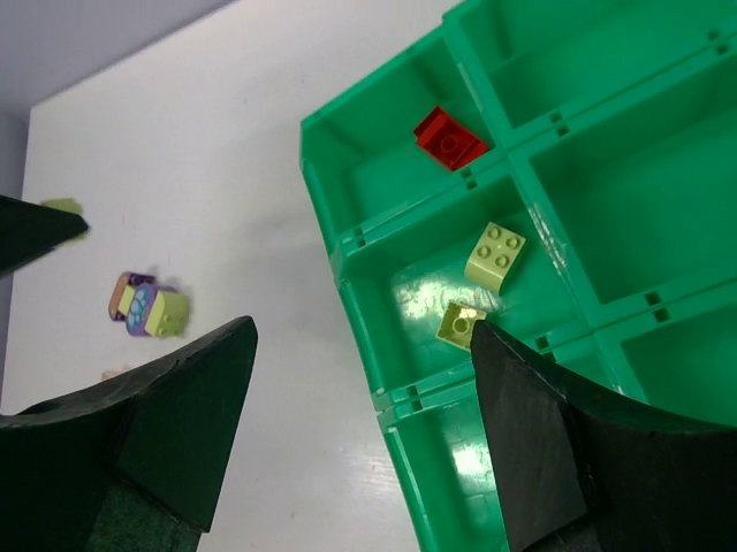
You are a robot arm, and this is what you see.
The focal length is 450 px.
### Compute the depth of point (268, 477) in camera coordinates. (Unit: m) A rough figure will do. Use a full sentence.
The estimated depth of point (268, 477) from the camera is 0.43 meters.

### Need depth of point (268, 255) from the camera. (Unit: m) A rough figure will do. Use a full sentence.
The range from the camera to point (268, 255) is 0.47 meters.

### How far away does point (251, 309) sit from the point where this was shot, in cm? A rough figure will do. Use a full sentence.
Looking through the camera, point (251, 309) is about 47 centimeters away.

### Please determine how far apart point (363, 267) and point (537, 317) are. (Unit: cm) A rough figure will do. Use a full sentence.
The segment joining point (363, 267) and point (537, 317) has a length of 14 centimeters.

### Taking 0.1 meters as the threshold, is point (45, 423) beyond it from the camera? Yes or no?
No.

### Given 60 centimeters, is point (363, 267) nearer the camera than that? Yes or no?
Yes.

